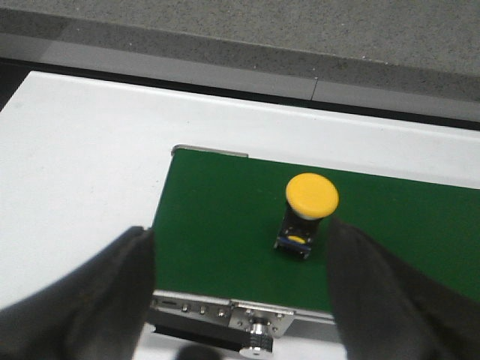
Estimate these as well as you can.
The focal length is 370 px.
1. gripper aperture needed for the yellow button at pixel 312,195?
0.037m.
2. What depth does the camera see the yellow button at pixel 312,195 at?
0.263m.
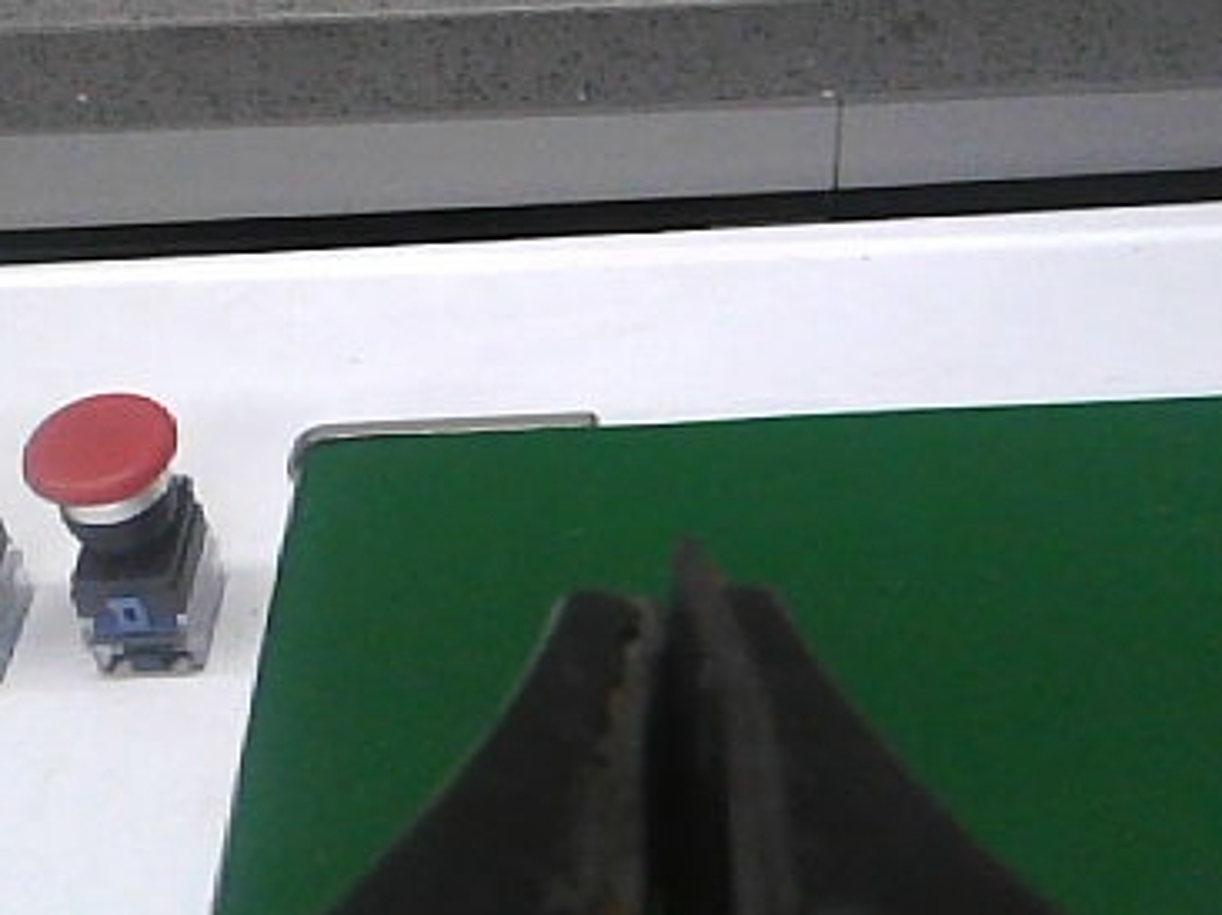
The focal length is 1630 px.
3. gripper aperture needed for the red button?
0.038m.
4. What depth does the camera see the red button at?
0.418m.
